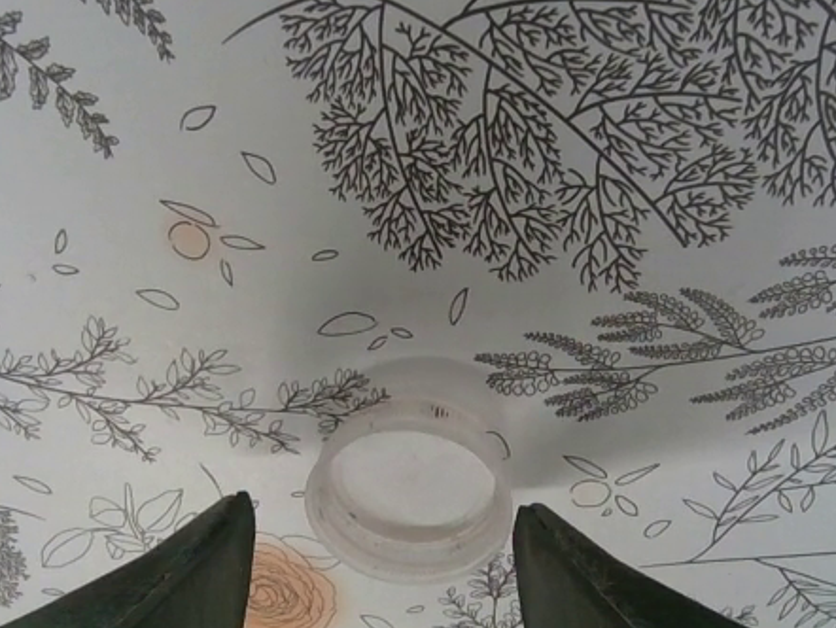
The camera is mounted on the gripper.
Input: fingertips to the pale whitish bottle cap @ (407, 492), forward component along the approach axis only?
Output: 10 mm
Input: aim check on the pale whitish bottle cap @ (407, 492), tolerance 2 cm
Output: yep
